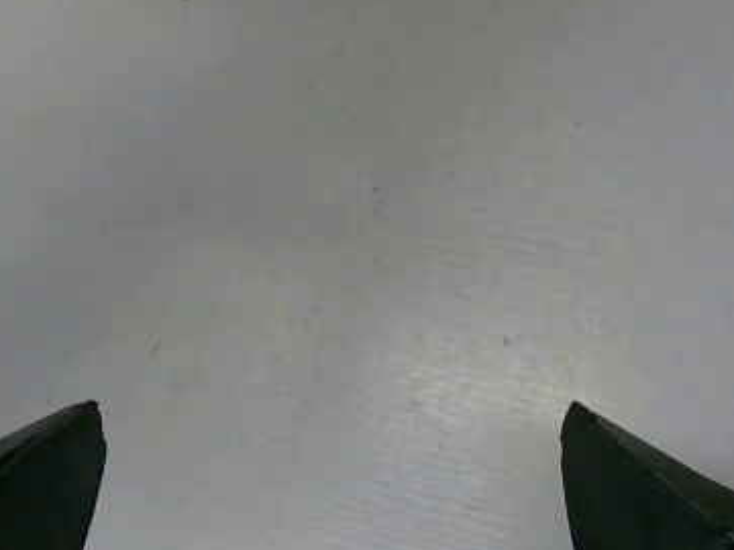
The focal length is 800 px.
I'd like to know which is nearer the camera: the surface at (516, 318) or the surface at (196, 392). Reply in plain English.
Of the surface at (516, 318) and the surface at (196, 392), the lower depth value goes to the surface at (516, 318).
Which is the far one, the surface at (476, 302) or the surface at (312, 157)? Reply in plain English.
As for the surface at (476, 302) and the surface at (312, 157), the farther away is the surface at (312, 157).
Tell me how far into the scene the surface at (463, 284) sits, measured from the camera. Reply in plain English.
The estimated depth of the surface at (463, 284) from the camera is 275 mm.
